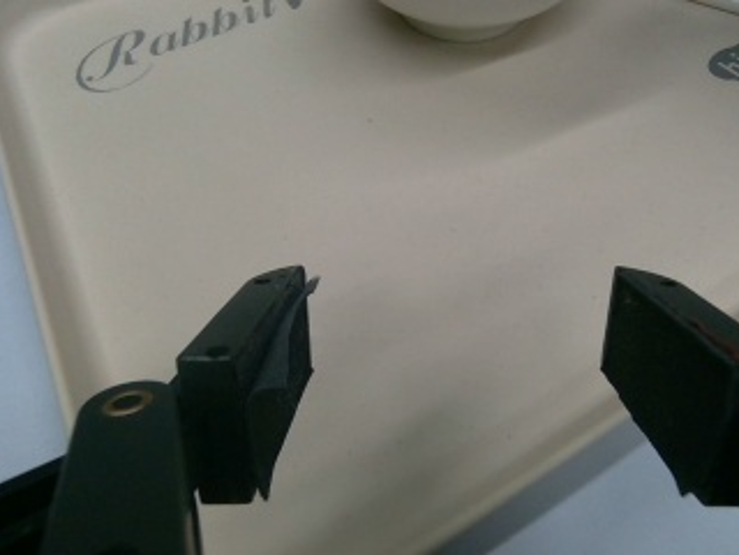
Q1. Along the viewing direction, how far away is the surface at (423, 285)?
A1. about 15.3 centimeters

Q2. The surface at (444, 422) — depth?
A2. about 13.3 centimeters

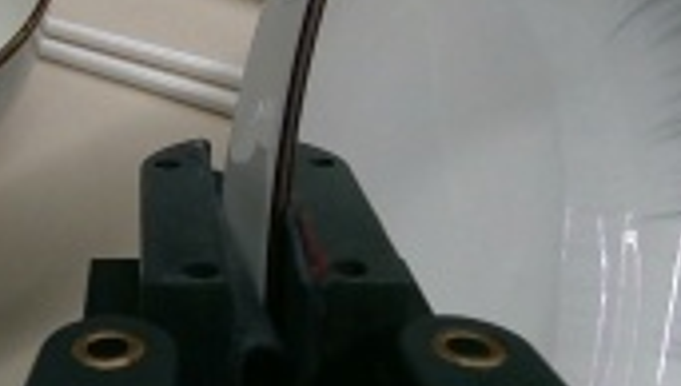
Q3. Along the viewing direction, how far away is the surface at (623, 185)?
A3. about 21.5 centimeters

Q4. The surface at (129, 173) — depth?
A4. about 23.3 centimeters

